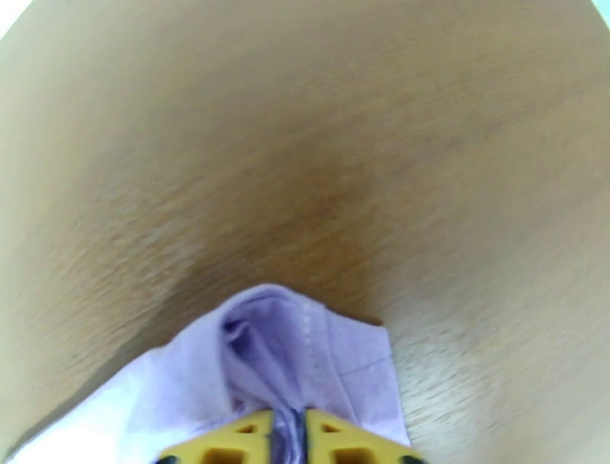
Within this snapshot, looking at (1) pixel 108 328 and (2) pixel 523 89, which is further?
(1) pixel 108 328

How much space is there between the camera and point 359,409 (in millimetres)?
90

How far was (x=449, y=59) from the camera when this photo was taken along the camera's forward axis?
0.07m

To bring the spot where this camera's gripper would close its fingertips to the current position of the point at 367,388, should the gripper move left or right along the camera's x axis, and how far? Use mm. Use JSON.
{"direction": "right", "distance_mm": 20}

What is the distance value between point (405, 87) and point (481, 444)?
138 mm

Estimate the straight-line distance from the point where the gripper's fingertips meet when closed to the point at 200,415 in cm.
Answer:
3.3

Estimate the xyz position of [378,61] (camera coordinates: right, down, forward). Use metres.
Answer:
(0.023, -0.053, 0.076)

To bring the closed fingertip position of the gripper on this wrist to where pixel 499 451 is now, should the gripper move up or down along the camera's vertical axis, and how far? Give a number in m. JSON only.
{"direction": "down", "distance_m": 0.041}

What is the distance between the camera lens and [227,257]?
0.295ft

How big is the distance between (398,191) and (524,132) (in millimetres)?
50

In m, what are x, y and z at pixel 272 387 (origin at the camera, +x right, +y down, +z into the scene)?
(-0.007, 0.039, 0.088)

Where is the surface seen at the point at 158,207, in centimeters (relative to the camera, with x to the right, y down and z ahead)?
(-4.1, -1.3, 8.8)

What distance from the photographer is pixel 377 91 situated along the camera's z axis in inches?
3.05

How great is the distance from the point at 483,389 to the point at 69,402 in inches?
7.11

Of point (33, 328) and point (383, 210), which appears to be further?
point (33, 328)

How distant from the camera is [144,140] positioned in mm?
85

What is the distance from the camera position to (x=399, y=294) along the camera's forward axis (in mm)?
88

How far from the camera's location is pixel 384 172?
8.2cm

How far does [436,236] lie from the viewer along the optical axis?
0.275 feet

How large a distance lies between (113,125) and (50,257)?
5.7cm

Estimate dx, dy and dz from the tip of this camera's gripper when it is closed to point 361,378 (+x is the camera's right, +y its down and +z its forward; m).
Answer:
(0.017, -0.011, 0.000)

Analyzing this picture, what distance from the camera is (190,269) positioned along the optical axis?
9.1cm

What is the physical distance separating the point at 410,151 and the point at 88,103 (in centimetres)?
10.6

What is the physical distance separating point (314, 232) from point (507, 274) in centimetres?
6.3
